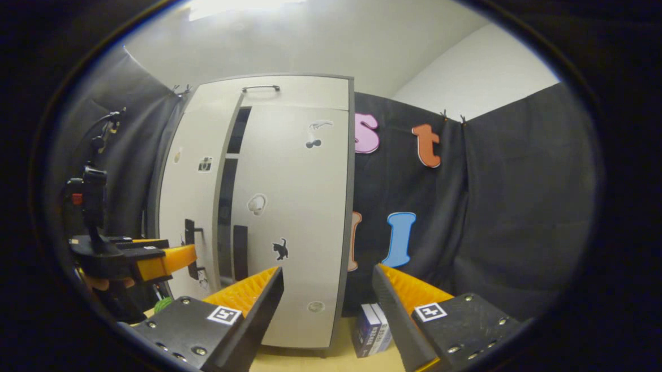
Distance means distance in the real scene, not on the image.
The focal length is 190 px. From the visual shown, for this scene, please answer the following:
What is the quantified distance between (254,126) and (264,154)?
89mm

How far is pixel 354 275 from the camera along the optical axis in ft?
2.37

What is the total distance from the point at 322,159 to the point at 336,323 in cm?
48.6

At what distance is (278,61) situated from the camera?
1154 mm

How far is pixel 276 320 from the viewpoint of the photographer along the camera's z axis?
0.34 metres

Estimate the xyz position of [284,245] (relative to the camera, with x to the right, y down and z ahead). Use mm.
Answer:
(-99, 145, 359)

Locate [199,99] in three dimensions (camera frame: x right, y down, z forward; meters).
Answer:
(-0.367, -0.285, 0.353)

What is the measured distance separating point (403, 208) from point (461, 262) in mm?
481

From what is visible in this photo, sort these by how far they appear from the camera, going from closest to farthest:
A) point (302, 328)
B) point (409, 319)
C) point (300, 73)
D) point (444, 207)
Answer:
point (409, 319) < point (302, 328) < point (300, 73) < point (444, 207)

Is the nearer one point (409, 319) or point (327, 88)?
point (409, 319)

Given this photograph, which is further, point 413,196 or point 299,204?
point 413,196

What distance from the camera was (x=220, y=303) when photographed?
0.236 ft

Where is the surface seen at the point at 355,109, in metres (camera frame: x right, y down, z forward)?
(0.114, -0.394, 0.753)

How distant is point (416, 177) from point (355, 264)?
52.4 centimetres

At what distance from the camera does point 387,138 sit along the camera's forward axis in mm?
749

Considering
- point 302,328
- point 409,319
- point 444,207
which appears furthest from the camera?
point 444,207

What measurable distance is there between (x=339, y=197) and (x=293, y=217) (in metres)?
0.11

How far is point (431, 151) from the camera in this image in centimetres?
75.7

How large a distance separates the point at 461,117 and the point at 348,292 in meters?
1.23

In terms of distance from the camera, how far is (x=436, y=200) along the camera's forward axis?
0.75 m

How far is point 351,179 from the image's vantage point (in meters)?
0.40

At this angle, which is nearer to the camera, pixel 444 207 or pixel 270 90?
pixel 270 90

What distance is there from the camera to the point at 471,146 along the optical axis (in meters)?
0.70
